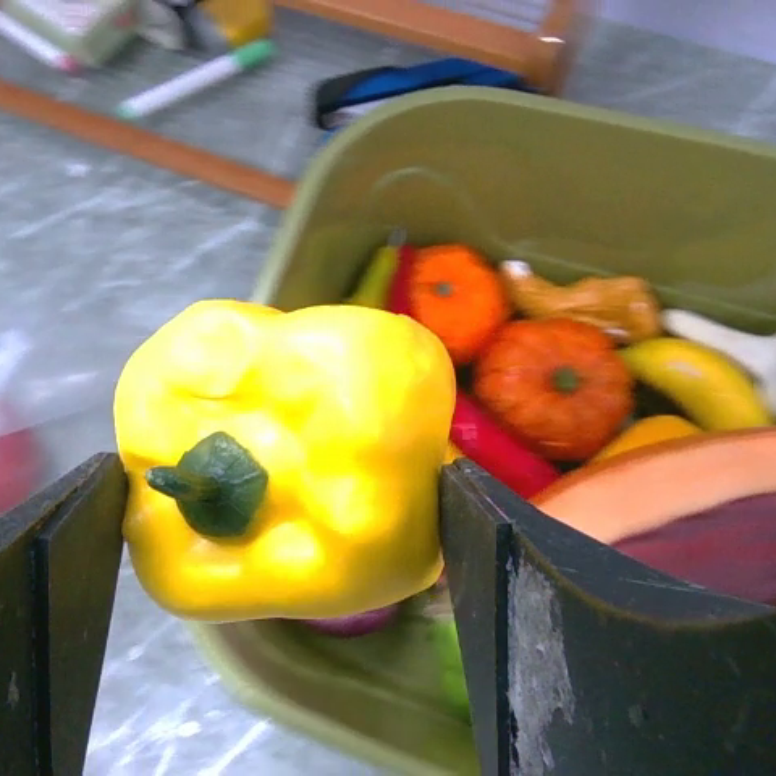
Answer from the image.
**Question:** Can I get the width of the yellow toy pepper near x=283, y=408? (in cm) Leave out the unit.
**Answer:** 6.3

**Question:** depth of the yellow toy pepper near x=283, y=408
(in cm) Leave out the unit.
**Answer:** 13.4

